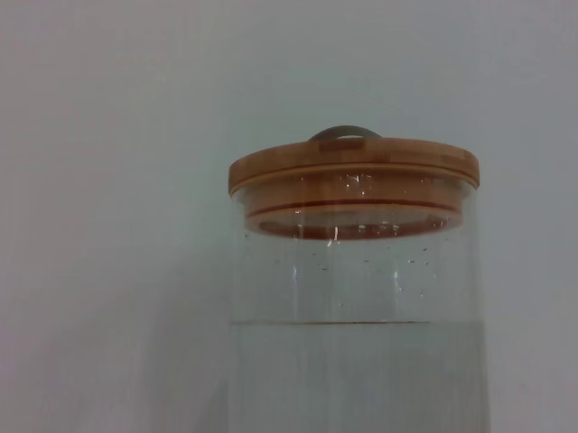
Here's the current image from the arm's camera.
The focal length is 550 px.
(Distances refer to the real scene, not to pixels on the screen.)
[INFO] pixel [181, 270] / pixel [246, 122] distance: 0.133 m
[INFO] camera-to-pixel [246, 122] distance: 0.457 m
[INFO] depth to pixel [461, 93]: 0.518 m
